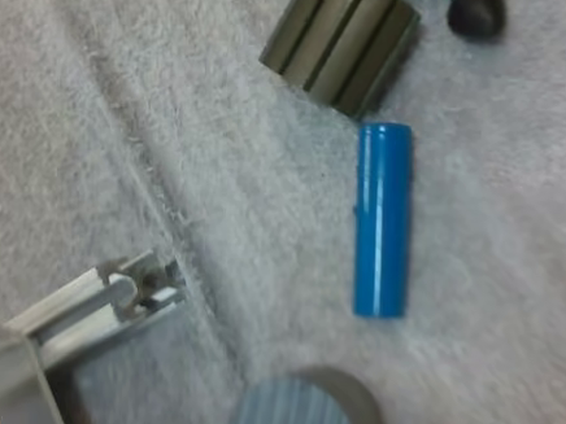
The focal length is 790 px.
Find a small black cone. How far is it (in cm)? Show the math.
Position in the image: (477, 16)
Edge pixels: (449, 7), (504, 7)
Size in the image = 504 - 449 = 55 px
Physical size: about 1.7 cm
Distance = focal length * physical size / size in the image = 790 * 1.7 / 55 = 24.4 cm
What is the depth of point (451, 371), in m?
0.27
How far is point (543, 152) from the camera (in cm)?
25.8
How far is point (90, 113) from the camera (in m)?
0.33
